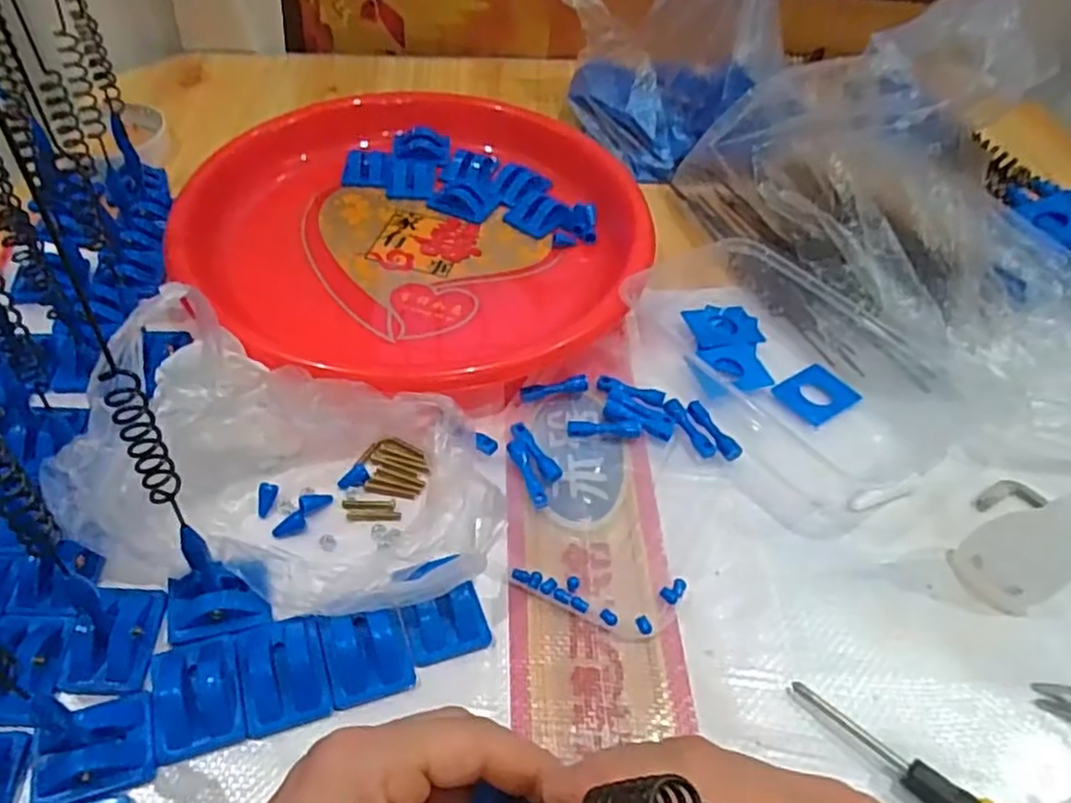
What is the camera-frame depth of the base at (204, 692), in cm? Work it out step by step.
Opposite edges: (199, 642), (199, 755)
Real size across the line of sight ≈ 4.5 cm
Size in the image = 755 − 642 = 113 px
Focal length ≈ 720 px
Depth = focal length × real size ÷ size in the image = 720 × 4.5 ÷ 113 = 28.7 cm
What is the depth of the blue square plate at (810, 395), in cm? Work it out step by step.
Opposite edges: (770, 390), (861, 396)
Real size across the line of sight ≈ 5.0 cm
Size in the image = √((861 − 770)² + (396 − 390)²) = 91 px
Depth = focal length × real size ÷ size in the image = 720 × 5.0 ÷ 91 = 39.6 cm
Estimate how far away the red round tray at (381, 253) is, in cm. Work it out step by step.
Opposite edges: (171, 209), (628, 308)
Real size across the line of sight ≈ 31.3 cm
Size in the image = √((628 − 171)² + (308 − 209)²) = 468 px
Depth = focal length × real size ÷ size in the image = 720 × 31.3 ÷ 468 = 48.2 cm
